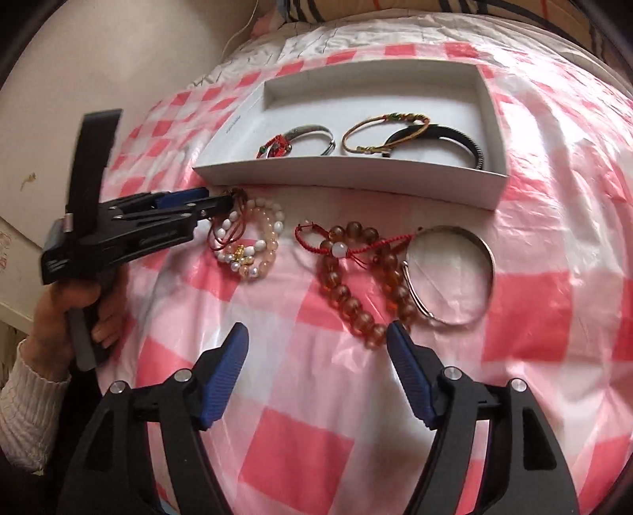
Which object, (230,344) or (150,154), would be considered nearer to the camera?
(230,344)

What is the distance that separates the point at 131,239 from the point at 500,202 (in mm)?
242

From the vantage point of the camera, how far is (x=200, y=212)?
179 millimetres

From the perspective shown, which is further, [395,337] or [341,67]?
[341,67]

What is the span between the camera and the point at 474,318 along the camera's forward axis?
0.360 ft

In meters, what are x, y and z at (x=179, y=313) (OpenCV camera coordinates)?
(-0.105, 0.036, 0.160)

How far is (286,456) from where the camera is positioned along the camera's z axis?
99mm

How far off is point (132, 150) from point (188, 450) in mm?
696

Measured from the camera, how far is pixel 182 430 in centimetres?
4.9

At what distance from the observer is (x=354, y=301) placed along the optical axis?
0.455 feet

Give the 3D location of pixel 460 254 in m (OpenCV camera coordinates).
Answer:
(0.087, -0.007, 0.130)

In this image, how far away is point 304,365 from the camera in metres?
0.127

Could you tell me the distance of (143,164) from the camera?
363mm

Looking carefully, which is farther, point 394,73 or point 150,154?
point 150,154

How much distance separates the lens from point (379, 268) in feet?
0.480

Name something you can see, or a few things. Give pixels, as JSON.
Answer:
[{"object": "plain silver bangle", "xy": [471, 239]}]

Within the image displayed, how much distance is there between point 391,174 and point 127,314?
0.264m

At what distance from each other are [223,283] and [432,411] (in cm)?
16.5
